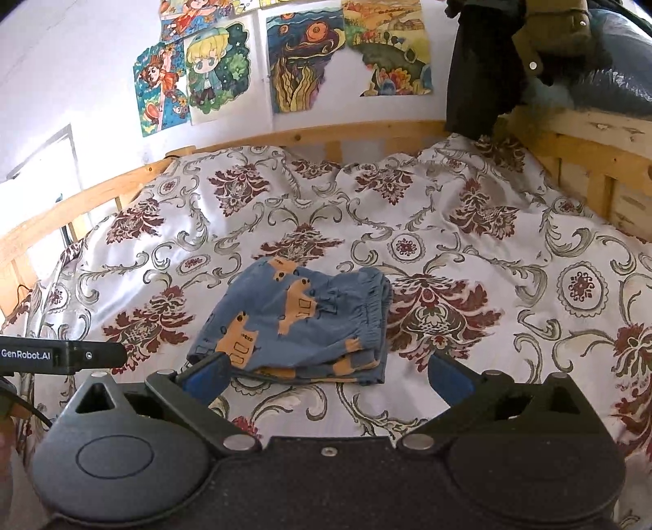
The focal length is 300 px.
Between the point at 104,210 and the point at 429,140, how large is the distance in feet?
3.119

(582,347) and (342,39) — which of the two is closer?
(582,347)

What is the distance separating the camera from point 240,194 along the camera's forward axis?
27.71 inches

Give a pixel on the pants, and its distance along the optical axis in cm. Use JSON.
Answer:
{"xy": [302, 322], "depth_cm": 32.4}

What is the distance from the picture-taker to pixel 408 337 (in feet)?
1.040

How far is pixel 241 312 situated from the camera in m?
0.349

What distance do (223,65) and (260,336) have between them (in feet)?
3.216

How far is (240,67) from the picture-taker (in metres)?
0.809

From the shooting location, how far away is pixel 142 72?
804 millimetres

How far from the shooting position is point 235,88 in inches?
33.36

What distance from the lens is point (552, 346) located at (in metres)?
0.248

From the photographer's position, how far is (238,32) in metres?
0.740

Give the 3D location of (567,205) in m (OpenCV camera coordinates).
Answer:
(0.462, -0.150, 0.450)

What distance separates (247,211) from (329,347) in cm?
49.0

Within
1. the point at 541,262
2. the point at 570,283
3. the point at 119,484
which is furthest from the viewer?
the point at 541,262

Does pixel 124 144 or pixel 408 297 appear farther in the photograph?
pixel 124 144

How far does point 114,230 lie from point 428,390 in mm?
629

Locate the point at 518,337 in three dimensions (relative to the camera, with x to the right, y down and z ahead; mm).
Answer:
(197, 58, 274)
